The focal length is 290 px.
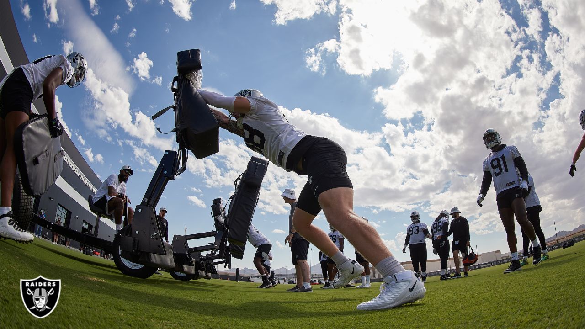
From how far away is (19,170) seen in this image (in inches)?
101

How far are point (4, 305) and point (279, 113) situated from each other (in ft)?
7.42

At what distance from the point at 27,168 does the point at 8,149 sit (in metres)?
0.29

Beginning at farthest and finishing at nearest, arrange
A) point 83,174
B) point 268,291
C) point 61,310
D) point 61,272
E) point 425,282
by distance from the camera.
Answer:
point 83,174
point 425,282
point 268,291
point 61,272
point 61,310

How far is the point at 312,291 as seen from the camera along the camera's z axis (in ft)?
19.3

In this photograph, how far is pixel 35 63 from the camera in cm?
309

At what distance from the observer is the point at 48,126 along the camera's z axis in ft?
8.87

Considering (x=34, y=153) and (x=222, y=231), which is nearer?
(x=34, y=153)

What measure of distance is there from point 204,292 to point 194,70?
252 centimetres

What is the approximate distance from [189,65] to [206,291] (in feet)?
9.22

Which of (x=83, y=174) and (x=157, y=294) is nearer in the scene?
(x=157, y=294)

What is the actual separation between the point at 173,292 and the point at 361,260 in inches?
311

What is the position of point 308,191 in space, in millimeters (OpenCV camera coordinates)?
(156, 261, 2793)

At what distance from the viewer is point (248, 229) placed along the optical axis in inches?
215

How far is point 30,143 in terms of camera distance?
255cm

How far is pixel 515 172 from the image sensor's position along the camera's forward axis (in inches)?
208

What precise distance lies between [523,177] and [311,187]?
4.85 m

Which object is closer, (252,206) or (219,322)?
(219,322)

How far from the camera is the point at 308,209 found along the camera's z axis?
2.83m

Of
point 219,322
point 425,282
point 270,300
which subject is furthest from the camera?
point 425,282

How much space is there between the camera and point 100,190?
6.14 m

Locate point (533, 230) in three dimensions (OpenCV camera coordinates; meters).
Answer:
(4.23, 1.17, 5.11)

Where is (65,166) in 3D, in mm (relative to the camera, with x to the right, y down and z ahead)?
(-22118, 156, 28281)
